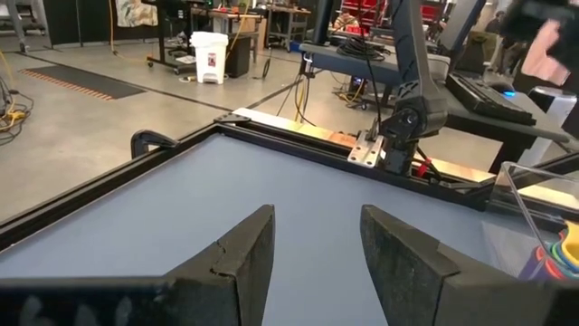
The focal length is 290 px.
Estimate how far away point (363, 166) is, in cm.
53.0
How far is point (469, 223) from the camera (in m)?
0.449
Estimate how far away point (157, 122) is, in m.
2.653
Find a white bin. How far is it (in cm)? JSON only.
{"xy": [210, 42], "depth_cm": 361.6}
